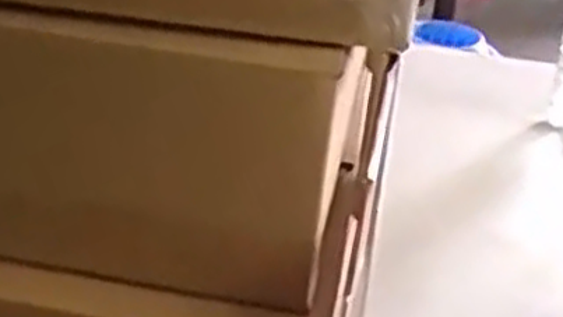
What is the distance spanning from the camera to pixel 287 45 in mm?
697

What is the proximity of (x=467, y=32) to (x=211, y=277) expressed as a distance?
1.41 m

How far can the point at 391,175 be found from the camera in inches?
31.46

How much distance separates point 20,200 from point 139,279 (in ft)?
0.40

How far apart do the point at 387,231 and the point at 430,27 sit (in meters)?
1.44

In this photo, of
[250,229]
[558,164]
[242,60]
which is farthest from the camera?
[558,164]

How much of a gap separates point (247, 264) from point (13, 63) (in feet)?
0.80

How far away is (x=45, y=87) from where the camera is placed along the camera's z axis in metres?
0.73

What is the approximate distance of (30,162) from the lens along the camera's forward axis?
777 millimetres

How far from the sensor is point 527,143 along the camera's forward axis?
2.927ft

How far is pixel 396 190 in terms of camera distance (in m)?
0.78

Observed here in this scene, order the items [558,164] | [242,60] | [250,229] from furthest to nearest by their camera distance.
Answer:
[558,164] → [250,229] → [242,60]

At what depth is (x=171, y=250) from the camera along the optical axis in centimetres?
78.5

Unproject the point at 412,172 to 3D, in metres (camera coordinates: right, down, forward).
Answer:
(0.109, 0.011, 0.815)

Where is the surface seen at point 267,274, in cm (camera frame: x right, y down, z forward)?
(-1.1, 9.1, 76.5)

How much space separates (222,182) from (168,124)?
0.06 meters

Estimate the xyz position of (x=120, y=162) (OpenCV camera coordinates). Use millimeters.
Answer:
(-127, 3, 752)

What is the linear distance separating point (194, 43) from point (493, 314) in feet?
0.92

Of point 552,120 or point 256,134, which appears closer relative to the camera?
point 256,134

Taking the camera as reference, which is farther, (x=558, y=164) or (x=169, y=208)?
(x=558, y=164)

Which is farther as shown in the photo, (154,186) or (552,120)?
(552,120)

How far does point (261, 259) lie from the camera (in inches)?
29.97

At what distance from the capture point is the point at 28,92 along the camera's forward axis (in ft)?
2.44
